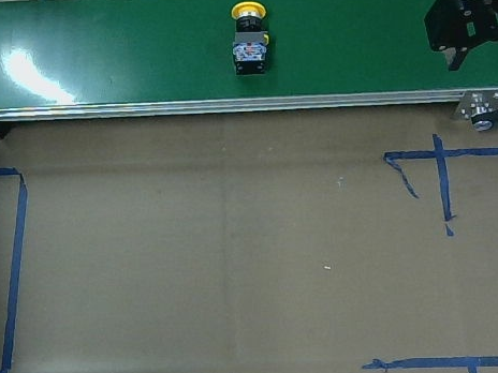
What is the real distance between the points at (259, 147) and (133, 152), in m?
0.150
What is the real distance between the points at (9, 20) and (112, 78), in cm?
15.5
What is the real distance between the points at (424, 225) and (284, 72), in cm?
23.3
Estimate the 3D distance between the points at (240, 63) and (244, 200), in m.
0.157
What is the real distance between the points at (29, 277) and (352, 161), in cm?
39.3
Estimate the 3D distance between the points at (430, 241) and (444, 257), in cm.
2.3
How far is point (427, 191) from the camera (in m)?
0.861
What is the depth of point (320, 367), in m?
0.782
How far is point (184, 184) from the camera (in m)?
0.876
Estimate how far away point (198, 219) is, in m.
0.862
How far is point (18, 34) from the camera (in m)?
0.898
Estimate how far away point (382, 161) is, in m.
0.875
